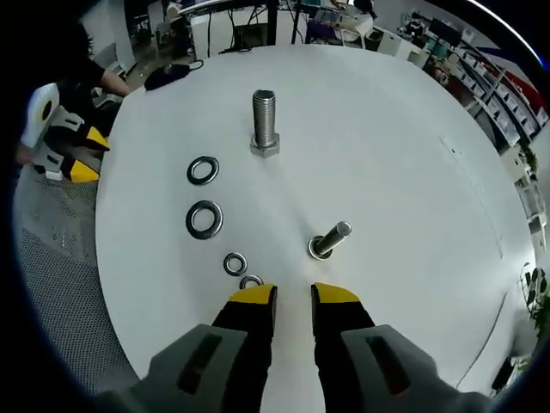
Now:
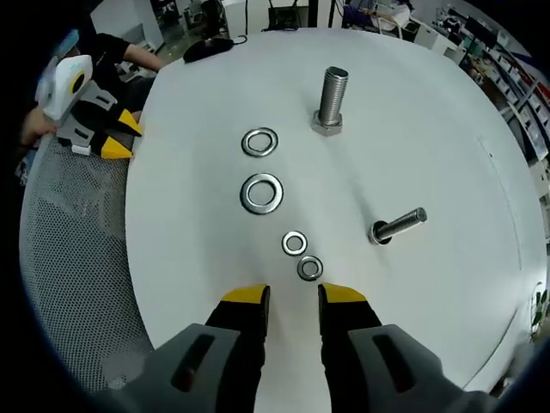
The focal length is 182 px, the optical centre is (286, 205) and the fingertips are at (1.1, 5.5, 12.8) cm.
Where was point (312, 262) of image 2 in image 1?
[253, 280]
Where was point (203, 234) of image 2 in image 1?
[157, 259]
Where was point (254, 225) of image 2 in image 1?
[199, 249]
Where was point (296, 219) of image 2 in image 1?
[235, 241]
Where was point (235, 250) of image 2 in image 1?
[185, 273]
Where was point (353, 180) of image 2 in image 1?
[291, 199]
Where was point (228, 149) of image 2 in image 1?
[176, 178]
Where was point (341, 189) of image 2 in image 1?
[278, 209]
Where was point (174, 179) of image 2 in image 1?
[133, 209]
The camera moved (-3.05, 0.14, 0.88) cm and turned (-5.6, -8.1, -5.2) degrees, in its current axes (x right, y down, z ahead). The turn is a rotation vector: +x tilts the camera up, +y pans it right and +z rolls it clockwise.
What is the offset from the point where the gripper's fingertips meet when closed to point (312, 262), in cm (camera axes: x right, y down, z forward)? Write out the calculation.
Match in image 1: (253, 280)
Lens distortion: too large to triangulate
Depth by eye ≈ 13.0 cm
Right of the camera ≈ 2.0 cm
Down from the camera ≈ 4.3 cm
Offset = (right, down, depth) − fingertips = (2.0, 4.3, 13.0) − (1.1, 5.5, 12.8) = (0.9, -1.2, 0.2) cm
Between the fingers? maybe
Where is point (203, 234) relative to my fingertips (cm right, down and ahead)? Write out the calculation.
Match in image 1: (157, 259)
Lens distortion: too large to triangulate
Depth by eye ≈ 14.0 cm
Right of the camera ≈ -7.0 cm
Down from the camera ≈ 2.5 cm
Offset = (right, down, depth) − fingertips = (-7.0, 2.5, 14.0) − (1.1, 5.5, 12.8) = (-8.1, -3.0, 1.2) cm
Between the fingers? no
